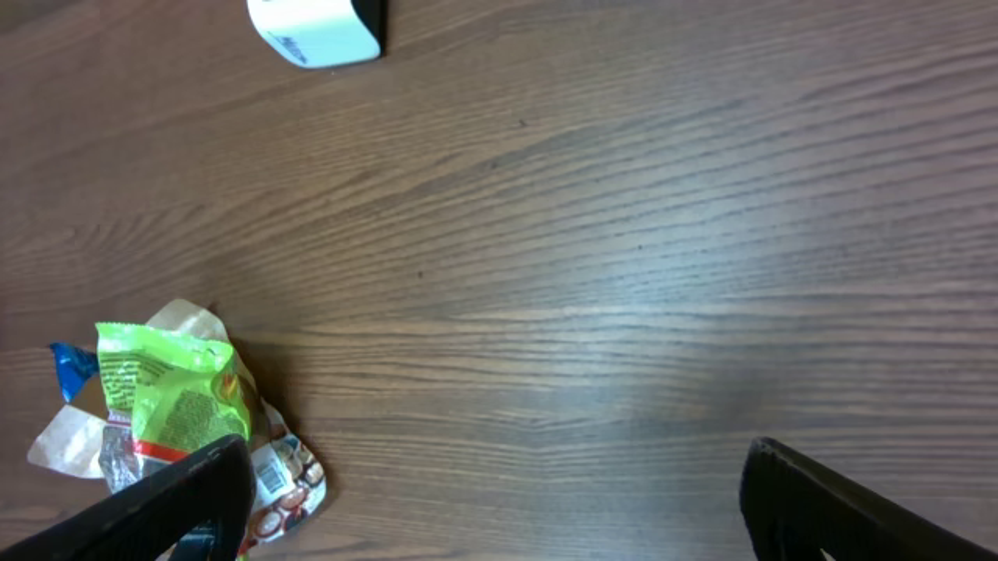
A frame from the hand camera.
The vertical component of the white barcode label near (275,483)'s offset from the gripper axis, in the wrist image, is 211 millimetres down.
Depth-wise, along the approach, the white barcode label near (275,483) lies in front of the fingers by 192 millimetres.
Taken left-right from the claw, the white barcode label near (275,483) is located 157 millimetres left.
